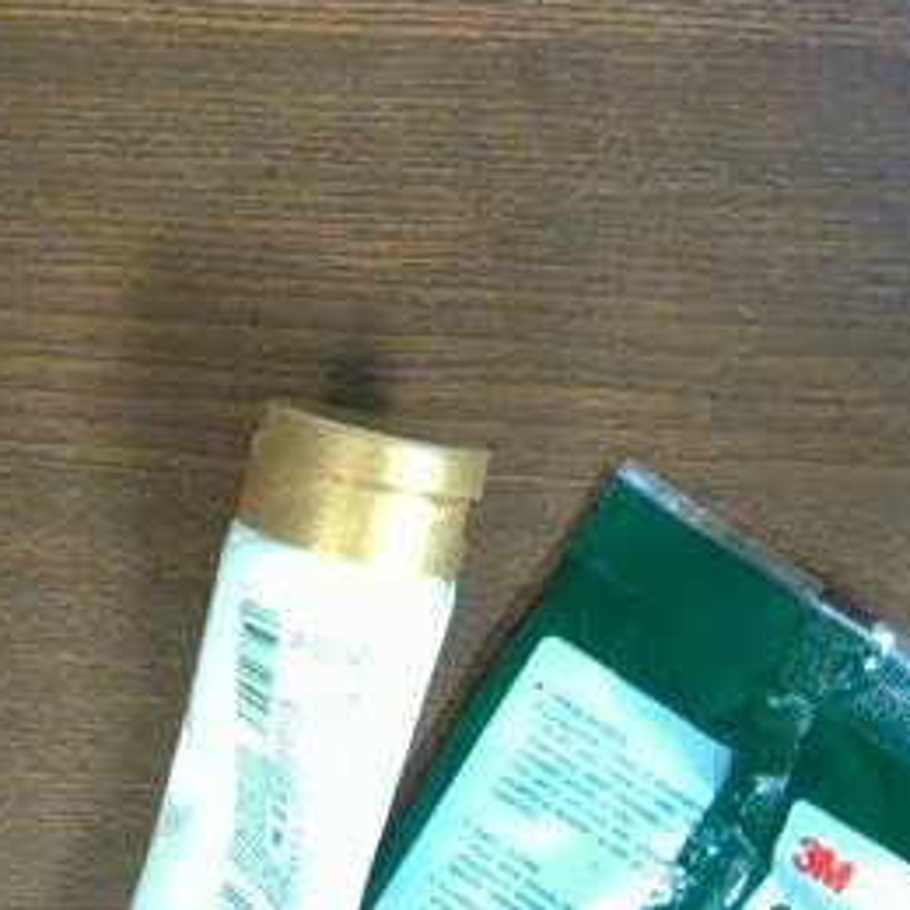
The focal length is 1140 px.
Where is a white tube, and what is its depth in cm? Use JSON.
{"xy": [337, 572], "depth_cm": 21.8}
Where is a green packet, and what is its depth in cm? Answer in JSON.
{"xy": [656, 894], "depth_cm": 25.9}
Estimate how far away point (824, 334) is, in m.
0.269
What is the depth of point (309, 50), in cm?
26.6
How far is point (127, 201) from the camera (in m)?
0.266
